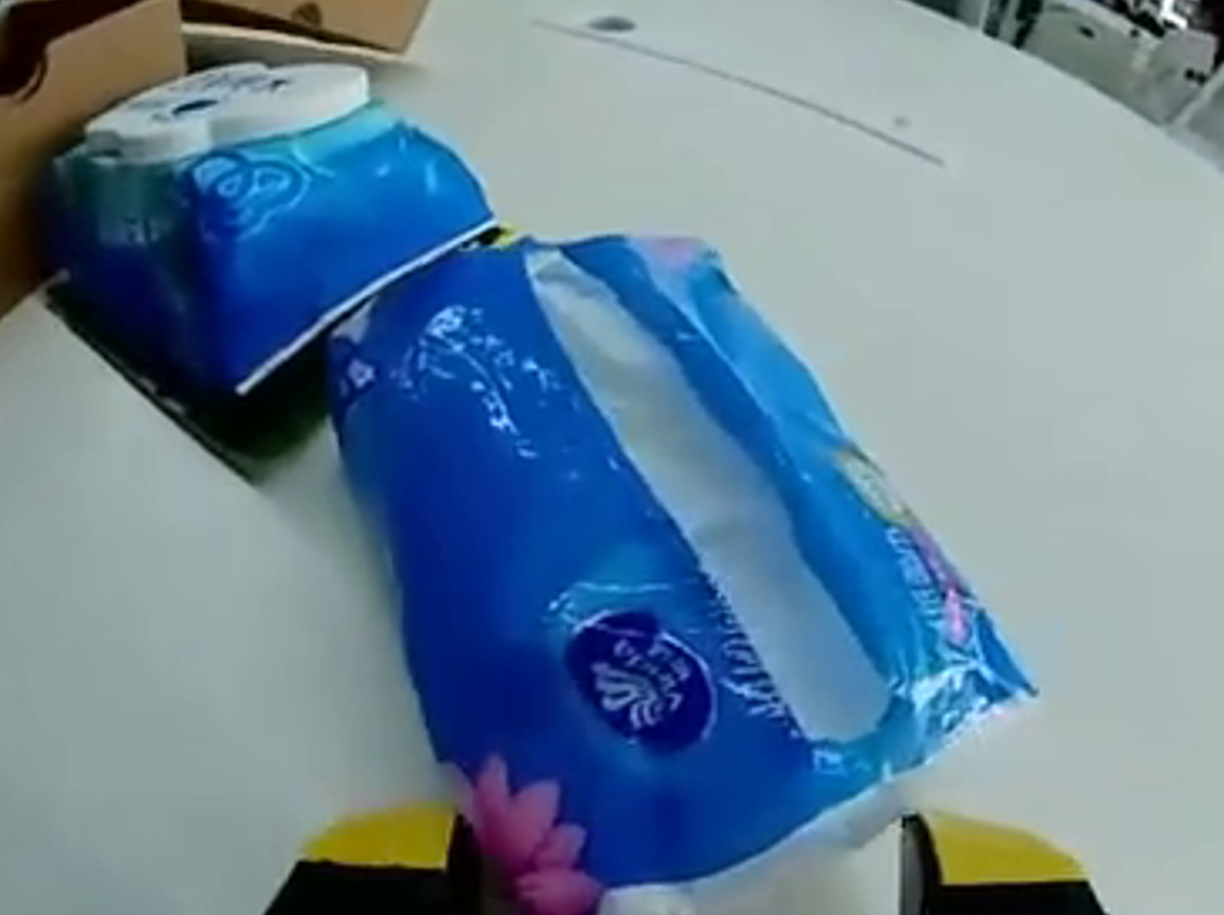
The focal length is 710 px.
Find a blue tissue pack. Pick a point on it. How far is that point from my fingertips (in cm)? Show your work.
Where the fingertips would meet: pixel (751, 775), depth ≈ 12.8 cm
Blue tissue pack: pixel (662, 578), depth ≈ 9.1 cm
Ahead = object depth - fingertip depth = 9.1 - 12.8 = -3.7 cm
Right of the fingertips ≈ -1.5 cm
Down from the fingertips ≈ -4.4 cm
Straight-line distance = sqrt(ahead^2 + right^2 + down^2) = sqrt((-3.7)^2 + (-1.5)^2 + (-4.4)^2) = 5.9 cm
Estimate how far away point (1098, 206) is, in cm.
39.3
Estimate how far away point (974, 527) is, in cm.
19.0
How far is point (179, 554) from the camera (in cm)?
13.8
